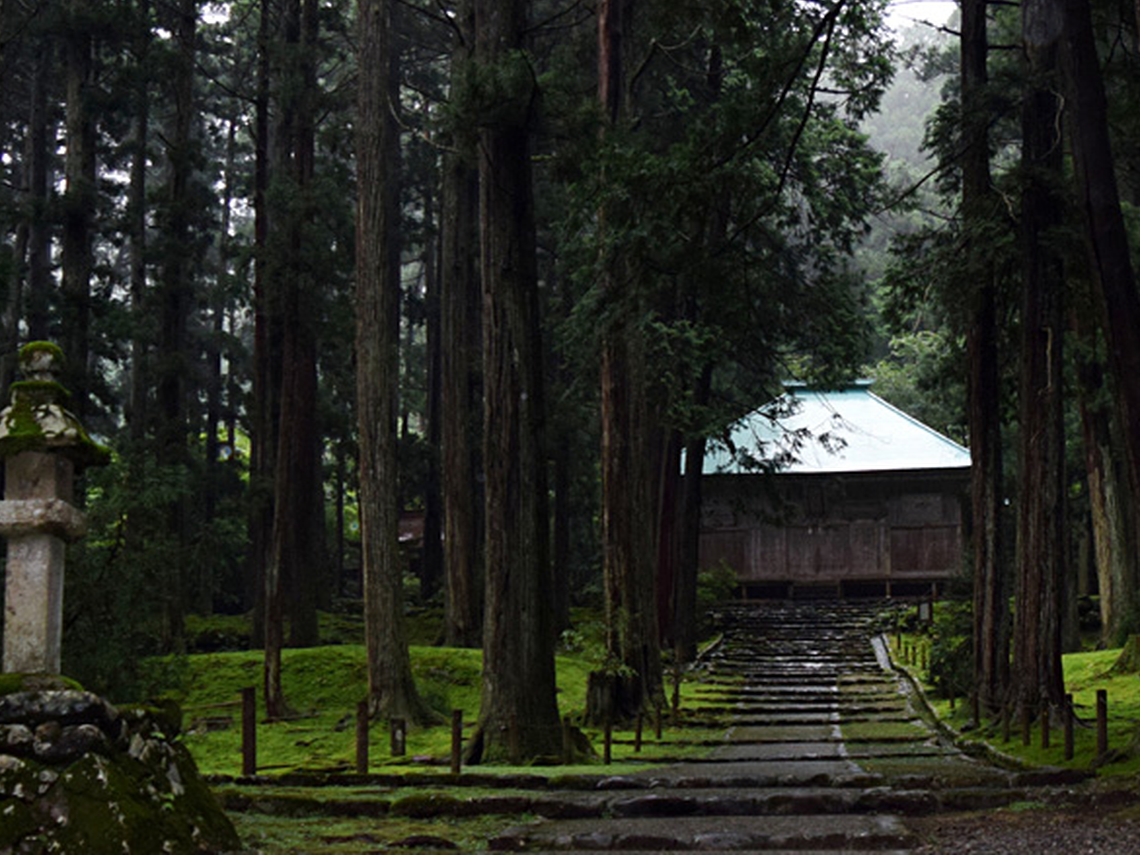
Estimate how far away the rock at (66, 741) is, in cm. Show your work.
Edges: (33, 745), (108, 743)
Actual span ≈ 39.2 cm
Apparent span = sqrt((108 - 33)^2 + (745 - 743)^2) = 75 px
Focal length ≈ 1390 px
Depth = focal length * actual span / apparent span = 1390 * 39.2 / 75 = 726.5 cm
